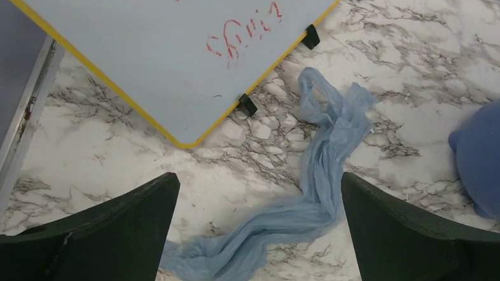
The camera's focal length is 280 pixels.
For the fingers to line up with the board @ (x=182, y=46), the hand should shift 0.086 m to the left.
Laterally, the plastic bag @ (x=216, y=262) lies away from the gripper tips by 0.057 m to the left.
The forward offset of the plastic bag @ (x=216, y=262) from the gripper's fingertips along the approach axis is 0.018 m.
